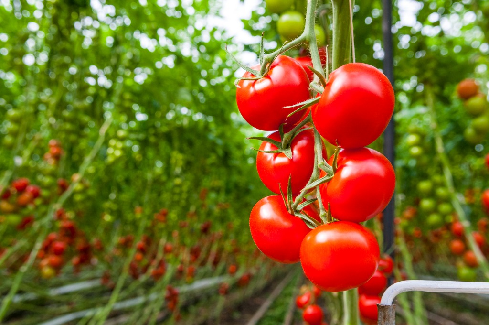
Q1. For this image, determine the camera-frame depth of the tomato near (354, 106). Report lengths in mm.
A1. 325

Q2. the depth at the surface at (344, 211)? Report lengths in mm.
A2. 338

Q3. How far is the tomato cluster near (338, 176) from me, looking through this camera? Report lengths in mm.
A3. 340

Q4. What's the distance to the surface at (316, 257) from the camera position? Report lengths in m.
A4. 0.328

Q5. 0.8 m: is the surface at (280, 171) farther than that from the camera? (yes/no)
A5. No.

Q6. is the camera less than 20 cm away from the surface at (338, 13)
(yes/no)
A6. No.

